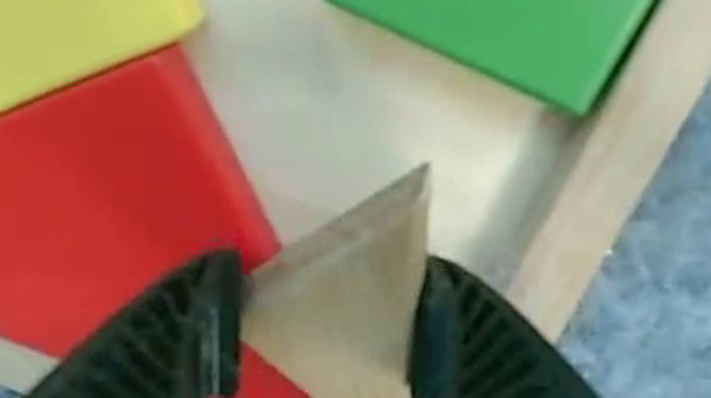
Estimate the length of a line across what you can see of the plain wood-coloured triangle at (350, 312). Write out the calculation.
Physical size ≈ 2.1 cm
Opposite edges: (246, 305), (414, 317)
Apparent size = √((414 - 246)² + (317 - 305)²) = 168 px
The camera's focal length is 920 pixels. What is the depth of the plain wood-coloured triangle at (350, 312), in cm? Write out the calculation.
Depth = focal length · physical size / apparent size = 920 · 2.1 / 168 = 11.5 cm
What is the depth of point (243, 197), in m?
0.123
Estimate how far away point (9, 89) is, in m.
0.117
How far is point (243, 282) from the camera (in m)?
0.120
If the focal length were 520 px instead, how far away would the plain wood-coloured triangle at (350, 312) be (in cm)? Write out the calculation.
Depth = focal length · physical size / apparent size = 520 · 2.1 / 168 = 6.5 cm
